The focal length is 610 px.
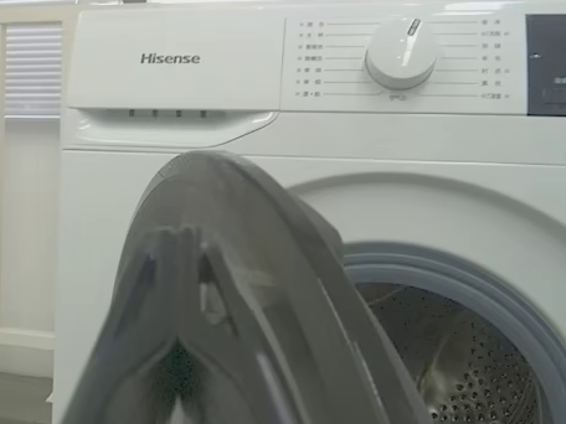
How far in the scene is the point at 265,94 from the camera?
0.508 m

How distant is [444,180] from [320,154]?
0.326 ft

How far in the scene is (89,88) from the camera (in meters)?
0.521

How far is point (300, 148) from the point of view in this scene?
20.07 inches

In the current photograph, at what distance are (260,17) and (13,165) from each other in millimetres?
844

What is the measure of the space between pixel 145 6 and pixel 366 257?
291mm

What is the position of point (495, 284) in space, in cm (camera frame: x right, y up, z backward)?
(16.8, -5.7, -52.6)

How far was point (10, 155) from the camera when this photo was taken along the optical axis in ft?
3.792

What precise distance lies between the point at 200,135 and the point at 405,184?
173mm

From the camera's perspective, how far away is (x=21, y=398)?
4.368 feet

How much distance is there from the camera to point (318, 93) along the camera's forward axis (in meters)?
0.505

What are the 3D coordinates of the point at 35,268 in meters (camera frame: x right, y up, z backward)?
(-0.508, -0.123, -1.212)

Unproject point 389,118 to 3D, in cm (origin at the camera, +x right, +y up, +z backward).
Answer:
(8.5, 7.5, -50.3)

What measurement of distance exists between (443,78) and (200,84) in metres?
0.196

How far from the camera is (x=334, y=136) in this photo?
1.666 ft

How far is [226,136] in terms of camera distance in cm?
51.3

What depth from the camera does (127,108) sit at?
1.702ft
